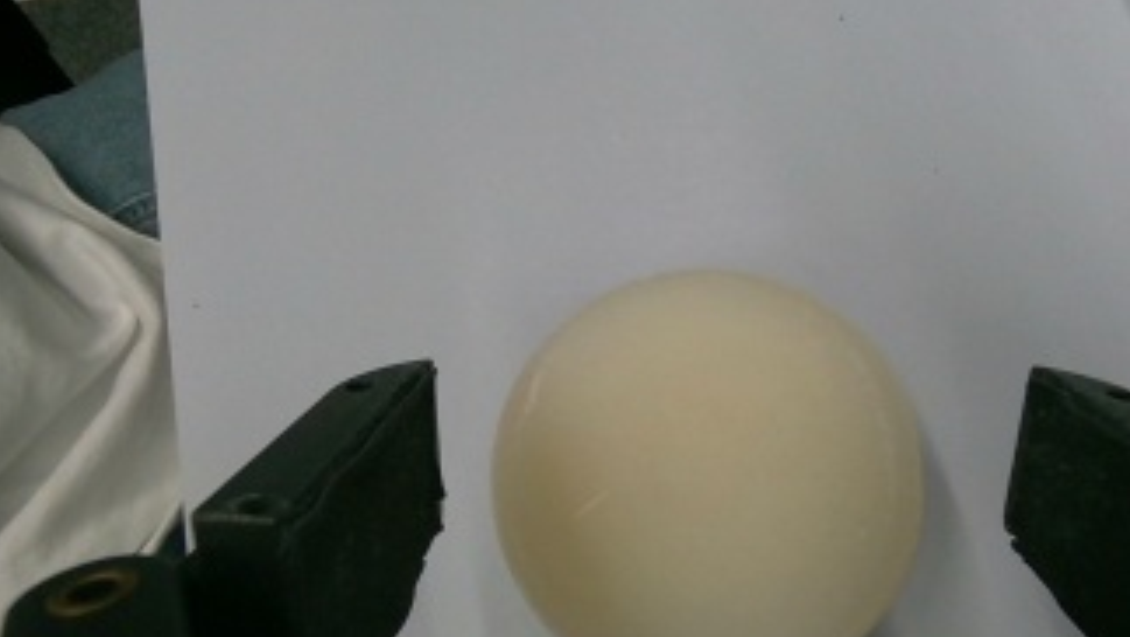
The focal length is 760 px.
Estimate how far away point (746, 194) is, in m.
0.162
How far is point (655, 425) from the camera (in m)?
0.112
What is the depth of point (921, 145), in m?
0.162
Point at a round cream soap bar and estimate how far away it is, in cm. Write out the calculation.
Pixel: (708, 481)
Endpoints: (495, 486), (921, 486)
Apparent span = 921 − 495 = 426 px
Real span ≈ 6.4 cm
Distance from the camera = focal length × real span ÷ apparent span = 760 × 6.4 ÷ 426 = 11.4 cm
